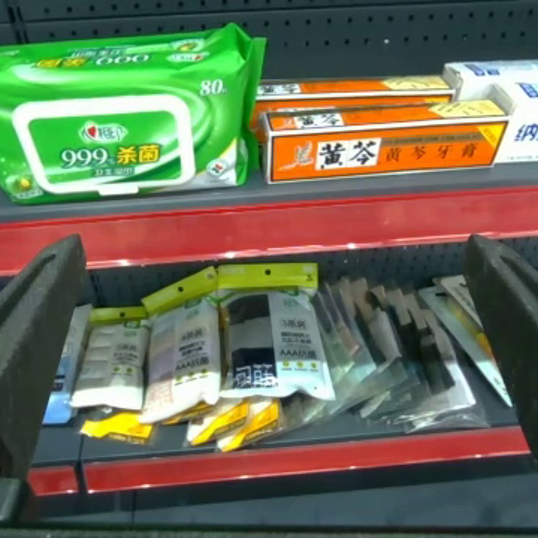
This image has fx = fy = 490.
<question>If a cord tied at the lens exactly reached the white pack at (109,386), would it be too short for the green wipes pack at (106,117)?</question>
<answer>no</answer>
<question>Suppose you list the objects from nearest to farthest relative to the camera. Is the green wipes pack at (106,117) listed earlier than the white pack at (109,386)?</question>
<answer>yes</answer>
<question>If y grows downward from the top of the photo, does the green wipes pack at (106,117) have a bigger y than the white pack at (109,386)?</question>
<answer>no</answer>
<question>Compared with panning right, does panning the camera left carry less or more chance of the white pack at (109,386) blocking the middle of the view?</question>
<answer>more</answer>
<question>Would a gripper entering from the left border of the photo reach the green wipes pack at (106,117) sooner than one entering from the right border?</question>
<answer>yes</answer>
